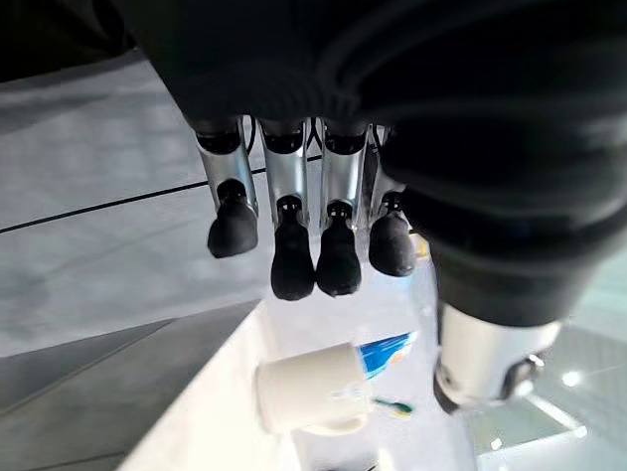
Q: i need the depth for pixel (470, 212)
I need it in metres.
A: About 0.063 metres.
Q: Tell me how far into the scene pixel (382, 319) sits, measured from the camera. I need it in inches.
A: About 22.4 inches.
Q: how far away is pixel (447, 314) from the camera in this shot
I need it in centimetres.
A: About 9.6 centimetres.
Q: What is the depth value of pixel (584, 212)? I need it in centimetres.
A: About 5.2 centimetres.
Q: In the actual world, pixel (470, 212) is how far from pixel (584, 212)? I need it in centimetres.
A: About 1.8 centimetres.
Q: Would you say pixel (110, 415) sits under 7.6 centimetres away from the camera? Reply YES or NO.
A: NO.
